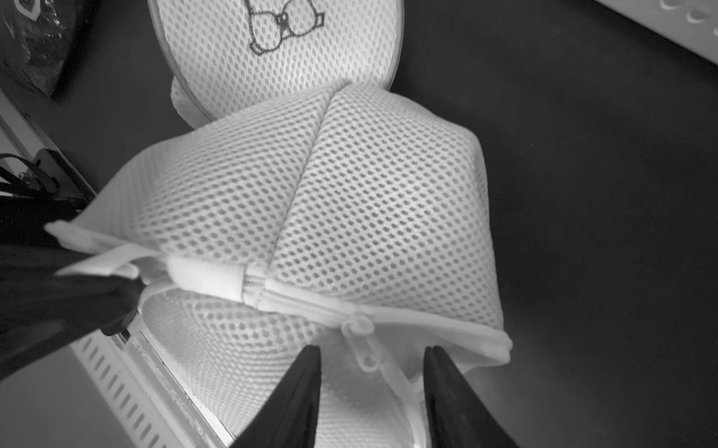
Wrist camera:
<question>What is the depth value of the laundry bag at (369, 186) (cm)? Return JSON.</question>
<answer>{"answer_cm": 10.4}</answer>
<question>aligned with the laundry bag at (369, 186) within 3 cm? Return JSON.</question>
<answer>{"answer": false}</answer>
